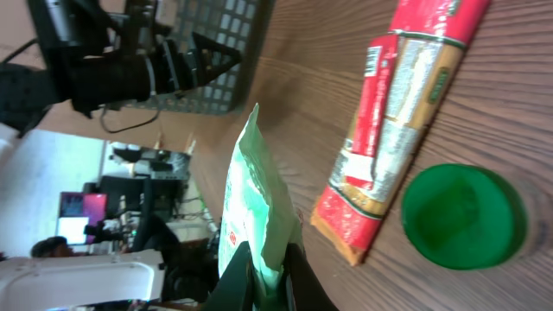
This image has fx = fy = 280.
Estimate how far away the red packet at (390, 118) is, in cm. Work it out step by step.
True size: about 7.1 cm
Edge pixels: (359, 103), (424, 135)
Size in pixels = sqrt((424 - 359)^2 + (135 - 103)^2) = 72 px
Distance from the camera = focal length * true size / size in pixels = 280 * 7.1 / 72 = 27.6 cm
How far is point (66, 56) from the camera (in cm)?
31.5
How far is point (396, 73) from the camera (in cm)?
27.7
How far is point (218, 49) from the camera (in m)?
0.38
